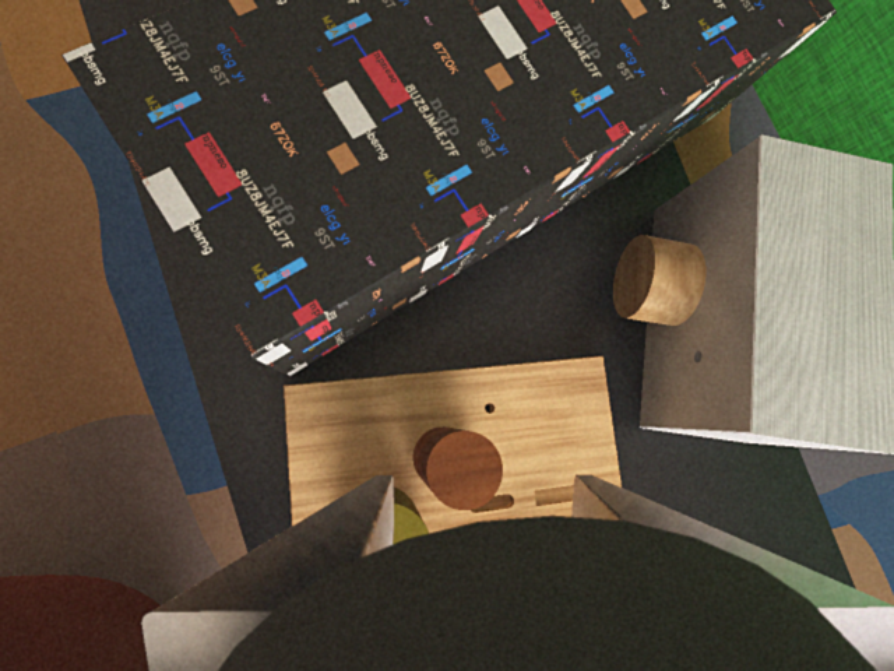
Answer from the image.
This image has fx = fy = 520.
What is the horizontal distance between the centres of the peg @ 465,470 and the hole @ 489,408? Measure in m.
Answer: 0.029
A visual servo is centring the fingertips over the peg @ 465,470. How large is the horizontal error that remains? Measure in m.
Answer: 0.006
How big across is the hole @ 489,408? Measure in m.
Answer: 0.005
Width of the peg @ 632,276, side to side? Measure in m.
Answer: 0.036
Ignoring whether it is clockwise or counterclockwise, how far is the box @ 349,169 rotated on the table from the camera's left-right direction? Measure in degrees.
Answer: 33
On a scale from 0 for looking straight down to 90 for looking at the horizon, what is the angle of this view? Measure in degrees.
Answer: 12
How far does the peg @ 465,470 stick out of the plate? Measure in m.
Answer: 0.051
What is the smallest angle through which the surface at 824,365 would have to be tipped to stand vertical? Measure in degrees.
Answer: 90
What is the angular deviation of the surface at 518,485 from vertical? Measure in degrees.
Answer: 90
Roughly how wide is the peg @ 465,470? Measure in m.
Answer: 0.025
